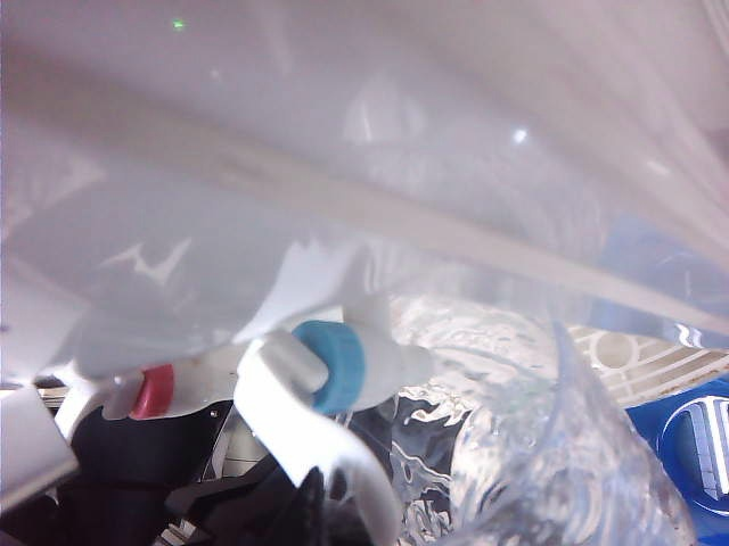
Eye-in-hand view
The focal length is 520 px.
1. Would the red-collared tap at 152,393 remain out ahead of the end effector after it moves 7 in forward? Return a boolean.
false
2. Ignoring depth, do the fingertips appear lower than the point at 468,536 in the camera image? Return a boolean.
False.
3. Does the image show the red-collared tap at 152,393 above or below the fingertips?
In the image, the red-collared tap at 152,393 is above the fingertips.
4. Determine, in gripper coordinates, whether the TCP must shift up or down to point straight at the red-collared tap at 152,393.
Move the gripper down.
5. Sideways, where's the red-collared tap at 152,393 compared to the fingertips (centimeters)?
Around 7.6 cm left.
